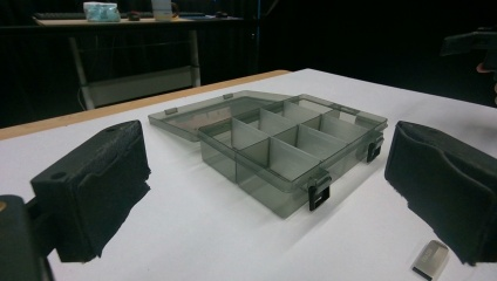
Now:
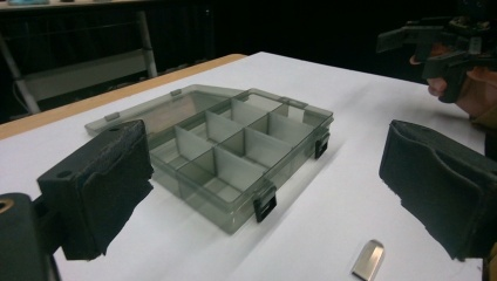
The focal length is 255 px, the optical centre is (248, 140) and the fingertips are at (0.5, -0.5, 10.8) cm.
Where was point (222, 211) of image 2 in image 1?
[280, 191]
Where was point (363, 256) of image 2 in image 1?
[424, 253]
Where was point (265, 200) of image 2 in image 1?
[321, 187]
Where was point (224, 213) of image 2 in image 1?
[283, 193]
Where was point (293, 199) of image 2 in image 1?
[346, 195]
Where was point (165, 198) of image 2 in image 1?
[219, 181]
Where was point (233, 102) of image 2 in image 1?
[286, 104]
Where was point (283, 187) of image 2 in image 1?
[335, 183]
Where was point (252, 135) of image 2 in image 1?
[306, 131]
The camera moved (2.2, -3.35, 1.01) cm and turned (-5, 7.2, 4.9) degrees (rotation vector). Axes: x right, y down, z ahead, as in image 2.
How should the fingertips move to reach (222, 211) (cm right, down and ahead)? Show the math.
Match in image 1: (280, 191)
Lens distortion: small
Corrected for the turn = (280, 191) rotated by (5, -7.2, -4.9) degrees = (251, 166)
Disparity in y = 166 - 211 = -45 px
Pixels from centre = 166 - 140 = 26 px
Depth = (focal length · move down - pixels from centre · move ahead) / disparity = (255 · (-3.35) - 26 · 1.01) / (-45) = (-854.25 - 26.26) / (-45) = -880.51 / (-45) = 19.6 cm
Right of the camera = (x - centre x) · depth / focal length = (222 - 248) · 19.6 / 255 = -2.0 cm
Down from the camera = (y - centre y) · depth / focal length = (211 - 140) · 19.6 / 255 = 5.5 cm
From the fingertips = (right, down, depth) - fingertips = (-2.0, 5.5, 19.6) - (0.5, -0.5, 10.8) = (-2.5, 6.0, 8.8) cm
Would the fingertips close on that exact spot? no
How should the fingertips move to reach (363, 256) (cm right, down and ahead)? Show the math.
Match in image 1: (424, 253)
Lens distortion: small
Corrected for the turn = (424, 253) rotated by (5, -7.2, -4.9) degrees = (383, 208)
Disparity in y = 208 - 256 = -48 px
Pixels from centre = 208 - 140 = 68 px
Depth = (focal length · move down - pixels from centre · move ahead) / disparity = (255 · (-3.35) - 68 · 1.01) / (-48) = (-854.25 - 68.68) / (-48) = -922.93 / (-48) = 19.2 cm
Right of the camera = (x - centre x) · depth / focal length = (363 - 248) · 19.2 / 255 = 8.7 cm
Down from the camera = (y - centre y) · depth / focal length = (256 - 140) · 19.2 / 255 = 8.7 cm
From the fingertips = (right, down, depth) - fingertips = (8.7, 8.7, 19.2) - (0.5, -0.5, 10.8) = (8.2, 9.2, 8.4) cm
Would the fingertips close on that exact spot? no
